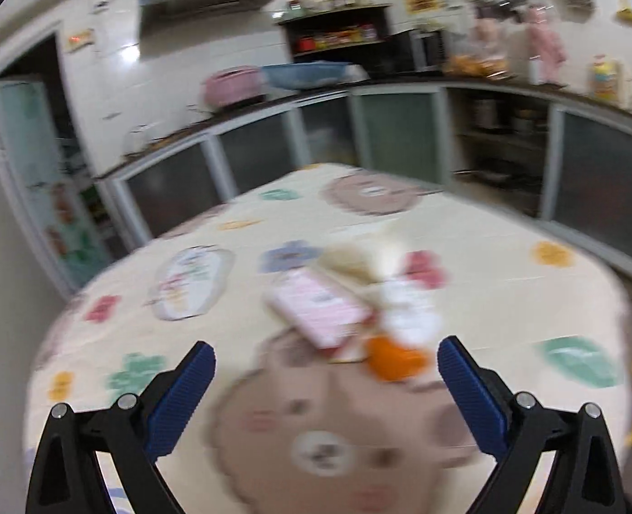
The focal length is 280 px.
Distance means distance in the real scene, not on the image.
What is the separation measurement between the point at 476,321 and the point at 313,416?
0.18 m

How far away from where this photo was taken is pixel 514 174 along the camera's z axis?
3.902 feet

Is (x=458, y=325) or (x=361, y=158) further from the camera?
(x=361, y=158)

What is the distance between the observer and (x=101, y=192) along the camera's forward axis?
1.34 meters

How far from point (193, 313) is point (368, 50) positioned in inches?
86.95

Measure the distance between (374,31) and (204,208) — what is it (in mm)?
1764

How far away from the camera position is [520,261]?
0.957 feet

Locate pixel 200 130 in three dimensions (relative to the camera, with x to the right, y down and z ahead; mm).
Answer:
(-539, -589, 1126)

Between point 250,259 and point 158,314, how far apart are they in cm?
17.0

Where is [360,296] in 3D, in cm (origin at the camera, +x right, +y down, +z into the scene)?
(5.1, 4.5, 31.7)

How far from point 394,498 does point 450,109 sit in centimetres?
142.7

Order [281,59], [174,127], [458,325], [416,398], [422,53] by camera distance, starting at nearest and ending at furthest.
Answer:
[416,398] → [458,325] → [422,53] → [174,127] → [281,59]

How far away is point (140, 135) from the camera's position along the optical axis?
136.1 cm

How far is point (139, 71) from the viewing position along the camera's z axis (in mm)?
1193

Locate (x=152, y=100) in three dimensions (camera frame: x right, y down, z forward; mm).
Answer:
(-1034, -985, 1323)

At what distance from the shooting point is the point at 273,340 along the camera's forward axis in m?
0.29

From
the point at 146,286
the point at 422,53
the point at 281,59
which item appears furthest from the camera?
the point at 281,59

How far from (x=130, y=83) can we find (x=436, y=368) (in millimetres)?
1991

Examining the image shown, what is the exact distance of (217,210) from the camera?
0.63m

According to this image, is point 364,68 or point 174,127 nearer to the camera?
point 174,127

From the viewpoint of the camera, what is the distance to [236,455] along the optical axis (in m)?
0.18

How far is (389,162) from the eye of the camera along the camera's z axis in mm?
1554

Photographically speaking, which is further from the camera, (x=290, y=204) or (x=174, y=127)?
(x=174, y=127)
